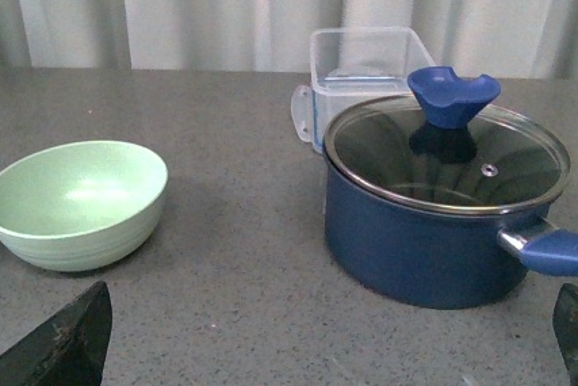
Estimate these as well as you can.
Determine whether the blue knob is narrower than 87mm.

yes

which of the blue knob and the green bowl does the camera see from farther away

the green bowl

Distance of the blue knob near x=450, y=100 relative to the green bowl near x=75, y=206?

313mm

